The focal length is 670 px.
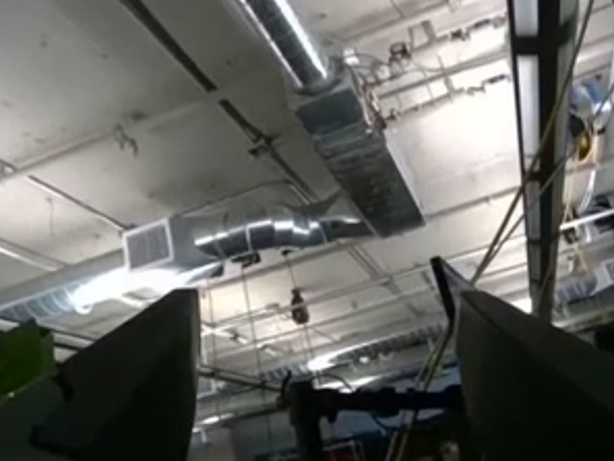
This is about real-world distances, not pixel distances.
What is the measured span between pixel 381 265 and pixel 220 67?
8.481 feet

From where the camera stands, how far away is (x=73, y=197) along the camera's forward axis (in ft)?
11.674

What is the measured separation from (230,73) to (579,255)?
11.624 ft

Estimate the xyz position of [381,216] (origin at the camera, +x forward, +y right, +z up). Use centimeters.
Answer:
(371.9, 40.2, 8.4)

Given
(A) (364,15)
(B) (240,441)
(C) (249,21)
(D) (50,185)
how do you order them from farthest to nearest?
(B) (240,441) → (D) (50,185) → (A) (364,15) → (C) (249,21)

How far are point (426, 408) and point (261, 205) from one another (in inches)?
101.73

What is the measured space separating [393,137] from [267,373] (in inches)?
118.40

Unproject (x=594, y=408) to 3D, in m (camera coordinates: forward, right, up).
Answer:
(0.070, 0.029, -0.018)

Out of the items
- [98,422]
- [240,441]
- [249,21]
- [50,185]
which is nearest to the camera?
[98,422]

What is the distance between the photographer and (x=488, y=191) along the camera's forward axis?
426.9cm

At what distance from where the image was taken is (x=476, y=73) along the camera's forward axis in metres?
3.207

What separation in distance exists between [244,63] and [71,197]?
52.11 inches

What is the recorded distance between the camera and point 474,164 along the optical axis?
12.829 feet

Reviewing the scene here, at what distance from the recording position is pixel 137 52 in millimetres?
2718

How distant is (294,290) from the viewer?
17.141 feet

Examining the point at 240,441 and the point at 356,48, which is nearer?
the point at 356,48

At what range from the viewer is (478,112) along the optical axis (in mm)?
3467

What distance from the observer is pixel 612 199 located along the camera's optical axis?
475.9cm

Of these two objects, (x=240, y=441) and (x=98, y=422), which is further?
(x=240, y=441)

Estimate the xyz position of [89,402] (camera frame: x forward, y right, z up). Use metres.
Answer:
(0.068, -0.022, -0.017)

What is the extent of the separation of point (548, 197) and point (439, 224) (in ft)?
4.976

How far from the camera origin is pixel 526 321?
0.304ft

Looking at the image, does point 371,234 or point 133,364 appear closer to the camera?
point 133,364
